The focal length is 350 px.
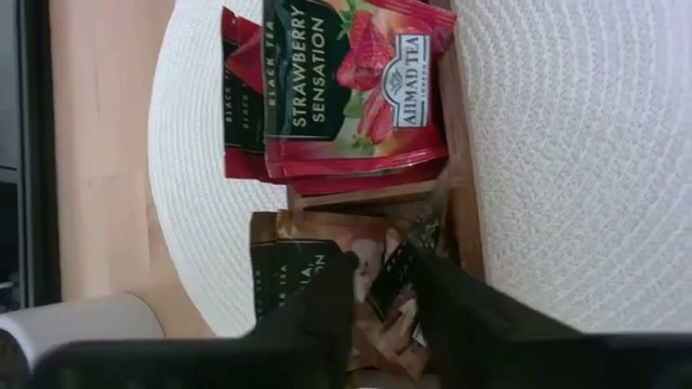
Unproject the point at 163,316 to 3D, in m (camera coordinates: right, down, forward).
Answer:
(-0.134, 0.085, 0.252)

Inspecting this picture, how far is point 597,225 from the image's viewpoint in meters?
0.151

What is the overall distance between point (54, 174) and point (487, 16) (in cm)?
37.4

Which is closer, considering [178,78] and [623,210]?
[623,210]

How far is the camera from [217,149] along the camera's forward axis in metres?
0.237

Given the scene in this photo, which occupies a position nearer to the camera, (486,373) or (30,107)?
(486,373)

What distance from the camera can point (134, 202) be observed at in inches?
10.70

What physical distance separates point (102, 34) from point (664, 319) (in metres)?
0.423

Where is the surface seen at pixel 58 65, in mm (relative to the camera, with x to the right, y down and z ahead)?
(-273, -126, 326)

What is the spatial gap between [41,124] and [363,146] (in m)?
0.347

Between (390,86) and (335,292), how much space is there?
0.081 m

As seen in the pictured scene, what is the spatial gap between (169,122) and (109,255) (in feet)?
0.397

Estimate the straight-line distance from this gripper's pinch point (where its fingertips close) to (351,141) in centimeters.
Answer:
4.3

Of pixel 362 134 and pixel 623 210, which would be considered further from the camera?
pixel 623 210

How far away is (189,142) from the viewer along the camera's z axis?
0.813 ft

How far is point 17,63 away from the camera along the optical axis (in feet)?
1.044

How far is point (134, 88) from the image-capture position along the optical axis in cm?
28.0

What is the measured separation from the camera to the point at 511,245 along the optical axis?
0.537ft

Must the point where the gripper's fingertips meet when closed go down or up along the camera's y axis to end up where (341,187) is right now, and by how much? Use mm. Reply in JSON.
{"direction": "up", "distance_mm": 23}

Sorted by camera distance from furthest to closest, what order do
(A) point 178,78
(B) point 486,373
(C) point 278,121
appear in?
1. (A) point 178,78
2. (C) point 278,121
3. (B) point 486,373

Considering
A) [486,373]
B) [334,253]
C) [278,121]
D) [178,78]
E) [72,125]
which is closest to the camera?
[486,373]

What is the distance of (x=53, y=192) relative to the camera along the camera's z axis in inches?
12.33

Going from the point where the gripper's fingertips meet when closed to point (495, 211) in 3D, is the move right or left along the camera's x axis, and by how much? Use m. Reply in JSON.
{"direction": "right", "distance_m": 0.060}

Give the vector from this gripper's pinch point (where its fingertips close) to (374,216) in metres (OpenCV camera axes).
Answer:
(0.000, -0.012, 0.030)

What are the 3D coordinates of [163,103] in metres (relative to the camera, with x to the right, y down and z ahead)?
(-0.139, -0.072, 0.261)

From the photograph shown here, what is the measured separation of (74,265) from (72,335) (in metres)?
0.120

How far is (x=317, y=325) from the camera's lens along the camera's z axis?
0.061 meters
